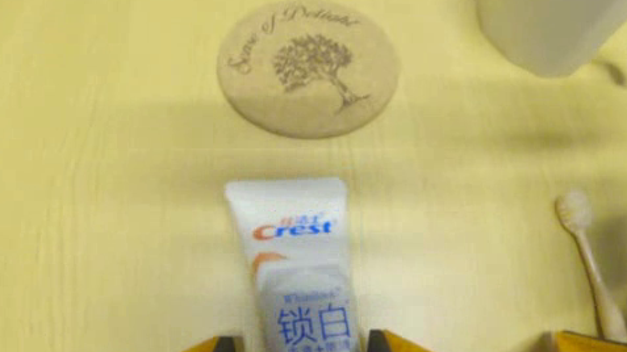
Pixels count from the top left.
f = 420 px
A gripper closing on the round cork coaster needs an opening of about 9.0 centimetres.
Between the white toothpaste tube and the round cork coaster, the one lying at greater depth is the round cork coaster.
